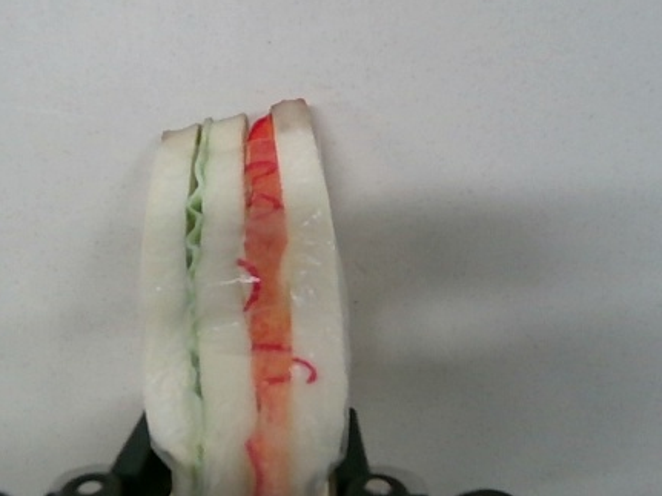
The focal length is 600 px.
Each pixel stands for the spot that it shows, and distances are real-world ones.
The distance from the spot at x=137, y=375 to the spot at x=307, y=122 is 4.1 in.
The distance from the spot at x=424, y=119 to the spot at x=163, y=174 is 3.3 in.
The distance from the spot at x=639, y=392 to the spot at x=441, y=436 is 2.8 in.
